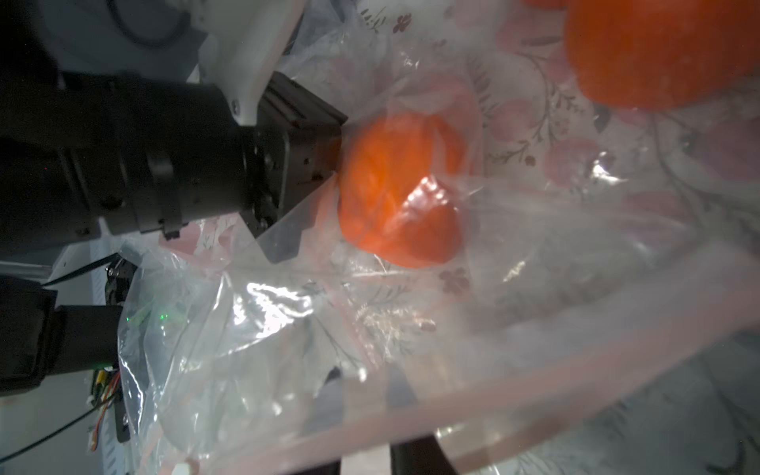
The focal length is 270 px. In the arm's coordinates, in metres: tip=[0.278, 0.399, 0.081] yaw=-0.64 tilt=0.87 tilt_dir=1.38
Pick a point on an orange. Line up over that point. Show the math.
Orange: at (653, 53)
Going straight down, the gripper lands at: (423, 362)
Gap right in the picture ≈ 0.108 m
Gap up in the picture ≈ 0.114 m
Picture right, in the arm's axes = (cos(yaw), sin(yaw)) = (cos(-0.64), sin(-0.64)) = (0.802, -0.597)
Picture up, in the arm's axes = (-sin(yaw), cos(yaw)) = (0.597, 0.802)
Move = gap right * picture right + gap up * picture up = 0.108 * (0.802, -0.597) + 0.114 * (0.597, 0.802) = (0.155, 0.027) m
Target = tip + move = (0.278, 0.399) + (0.155, 0.027) = (0.433, 0.426) m
Length of the move = sqrt(0.155^2 + 0.027^2) = 0.157 m
Lined up to begin with (within 0.02 m)? 0.157 >= 0.02, so no
